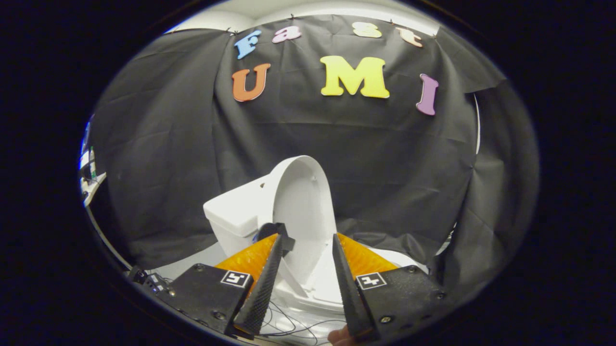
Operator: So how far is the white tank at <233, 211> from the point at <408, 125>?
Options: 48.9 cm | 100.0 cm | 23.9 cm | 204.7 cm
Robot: 100.0 cm
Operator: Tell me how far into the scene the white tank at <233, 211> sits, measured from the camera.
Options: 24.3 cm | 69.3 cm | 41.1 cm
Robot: 24.3 cm
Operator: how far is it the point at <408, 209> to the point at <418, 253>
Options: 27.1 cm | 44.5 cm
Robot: 44.5 cm
